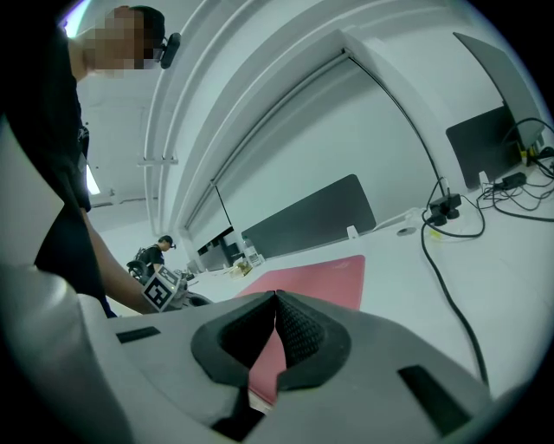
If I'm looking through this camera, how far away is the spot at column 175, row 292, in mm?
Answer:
214
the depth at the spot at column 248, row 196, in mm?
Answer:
1211
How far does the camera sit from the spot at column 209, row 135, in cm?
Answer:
104.6
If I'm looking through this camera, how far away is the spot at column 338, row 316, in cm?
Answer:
6.2
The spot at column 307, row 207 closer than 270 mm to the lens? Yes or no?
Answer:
no
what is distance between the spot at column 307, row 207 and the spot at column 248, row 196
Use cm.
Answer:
76.3
